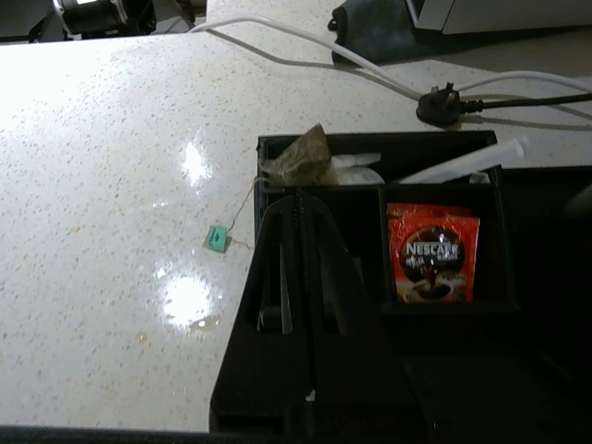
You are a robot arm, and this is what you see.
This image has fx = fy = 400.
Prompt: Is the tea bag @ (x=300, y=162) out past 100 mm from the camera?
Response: yes

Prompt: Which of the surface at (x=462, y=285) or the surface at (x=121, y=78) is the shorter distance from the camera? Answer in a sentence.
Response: The surface at (x=462, y=285) is nearer.

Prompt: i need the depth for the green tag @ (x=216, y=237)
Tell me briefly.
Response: 333 mm or so.

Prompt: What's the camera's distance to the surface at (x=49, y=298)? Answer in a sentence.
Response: It's roughly 309 mm from the lens.

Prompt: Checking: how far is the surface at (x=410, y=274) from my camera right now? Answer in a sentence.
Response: Its depth is about 294 mm.

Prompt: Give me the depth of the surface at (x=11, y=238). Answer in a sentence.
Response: The depth is 332 mm.

